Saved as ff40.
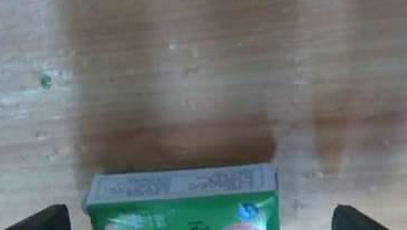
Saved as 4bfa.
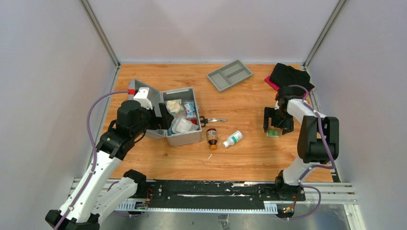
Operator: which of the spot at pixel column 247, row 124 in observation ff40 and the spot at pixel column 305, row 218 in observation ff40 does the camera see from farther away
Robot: The spot at pixel column 305, row 218 in observation ff40.
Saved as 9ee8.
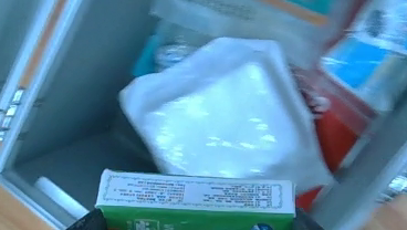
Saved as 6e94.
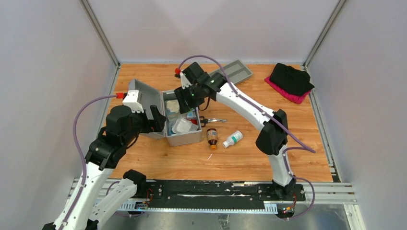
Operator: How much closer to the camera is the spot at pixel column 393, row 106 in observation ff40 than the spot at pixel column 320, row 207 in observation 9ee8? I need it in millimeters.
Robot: 141 mm.
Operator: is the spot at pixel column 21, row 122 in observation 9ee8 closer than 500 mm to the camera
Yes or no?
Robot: Yes.
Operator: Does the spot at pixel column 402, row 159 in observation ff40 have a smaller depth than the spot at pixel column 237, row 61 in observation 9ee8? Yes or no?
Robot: Yes.
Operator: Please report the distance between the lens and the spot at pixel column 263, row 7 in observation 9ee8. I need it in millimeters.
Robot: Roughly 254 mm.
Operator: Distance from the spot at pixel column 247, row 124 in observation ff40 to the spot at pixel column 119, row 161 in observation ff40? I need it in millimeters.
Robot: Roughly 42 mm.
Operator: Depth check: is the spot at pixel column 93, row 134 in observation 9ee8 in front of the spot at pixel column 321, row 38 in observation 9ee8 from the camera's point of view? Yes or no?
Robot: No.
